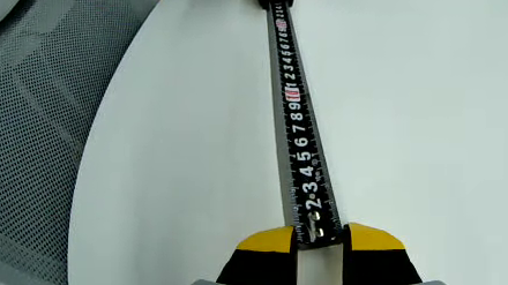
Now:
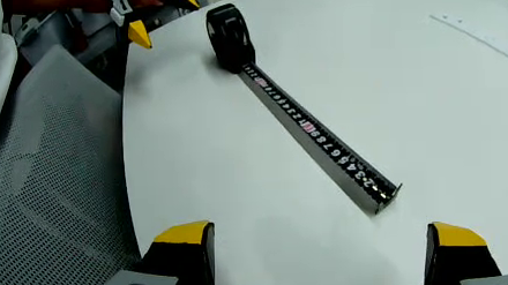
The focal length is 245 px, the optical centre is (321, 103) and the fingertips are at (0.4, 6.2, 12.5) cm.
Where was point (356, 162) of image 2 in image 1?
[316, 167]
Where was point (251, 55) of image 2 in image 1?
out of view
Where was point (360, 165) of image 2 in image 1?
[319, 174]
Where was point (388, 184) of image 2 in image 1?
[335, 221]
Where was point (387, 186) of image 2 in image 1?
[333, 223]
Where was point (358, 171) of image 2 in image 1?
[311, 181]
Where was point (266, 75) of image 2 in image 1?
[291, 20]
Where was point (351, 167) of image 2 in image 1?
[306, 171]
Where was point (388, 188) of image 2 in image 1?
[331, 226]
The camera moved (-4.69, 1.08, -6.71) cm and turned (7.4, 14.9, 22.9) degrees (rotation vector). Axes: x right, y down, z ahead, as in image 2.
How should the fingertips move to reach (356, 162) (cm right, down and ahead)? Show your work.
Same point in image 1: (316, 167)
Lens distortion: small
Without the rotation = (316, 167) rotated by (-7.4, -14.9, -22.9) degrees = (285, 213)
Parallax in x = 285 - 356 = -71 px
Pixels from centre = 285 - 321 = -36 px
Depth = (focal length * move right - pixels from centre * move ahead) / parallax = (245 * (-4.69) - (-36) * (-6.71)) / (-71) = (-1149.05 - 241.56) / (-71) = -1390.61 / (-71) = 19.6 cm
Right of the camera ~ 2.9 cm
Down from the camera ~ 4.9 cm
Offset = (right, down, depth) - fingertips = (2.9, 4.9, 19.6) - (0.4, 6.2, 12.5) = (2.5, -1.3, 7.1) cm
Would the fingertips close on that exact spot? no
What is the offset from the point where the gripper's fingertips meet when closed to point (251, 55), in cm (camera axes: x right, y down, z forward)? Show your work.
Same point in image 1: out of view, so can't triangulate
Estimated depth ~ 31.6 cm
Right of the camera ~ -9.4 cm
Down from the camera ~ -6.3 cm
Offset = (right, down, depth) - fingertips = (-9.4, -6.3, 31.6) - (0.4, 6.2, 12.5) = (-9.8, -12.5, 19.1) cm
Would the fingertips close on that exact spot? no
